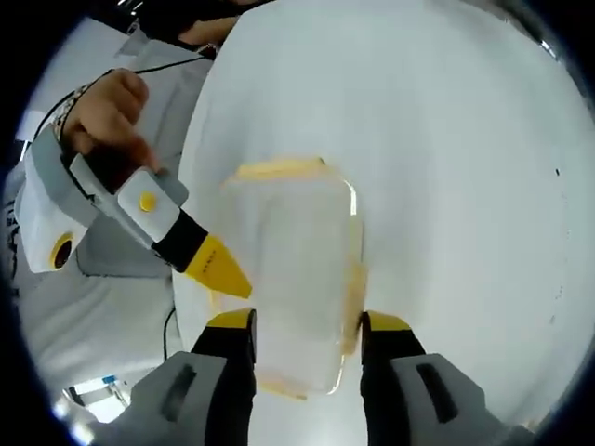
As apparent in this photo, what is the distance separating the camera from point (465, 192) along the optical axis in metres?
0.143

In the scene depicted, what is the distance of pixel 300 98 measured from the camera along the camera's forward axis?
0.655ft

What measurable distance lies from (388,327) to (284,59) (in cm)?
33.5

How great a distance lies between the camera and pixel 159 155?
26.6 centimetres

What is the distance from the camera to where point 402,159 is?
165mm

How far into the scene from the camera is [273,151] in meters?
0.209

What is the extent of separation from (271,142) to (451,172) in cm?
19.6

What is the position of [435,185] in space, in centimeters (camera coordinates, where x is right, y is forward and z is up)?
(12.4, 15.4, 3.9)

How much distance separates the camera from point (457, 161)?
0.145 meters

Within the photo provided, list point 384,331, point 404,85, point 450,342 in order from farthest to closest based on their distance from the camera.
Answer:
point 404,85
point 450,342
point 384,331

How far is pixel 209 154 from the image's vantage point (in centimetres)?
24.2

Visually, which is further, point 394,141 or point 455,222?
point 394,141

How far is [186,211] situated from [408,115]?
1.022 ft

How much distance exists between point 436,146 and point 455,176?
0.035 meters

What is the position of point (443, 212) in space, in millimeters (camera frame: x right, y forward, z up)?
(130, 151, 13)

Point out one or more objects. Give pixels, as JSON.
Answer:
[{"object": "container", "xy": [297, 251]}]

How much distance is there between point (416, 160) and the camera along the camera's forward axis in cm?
16.0

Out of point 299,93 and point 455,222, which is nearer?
point 455,222
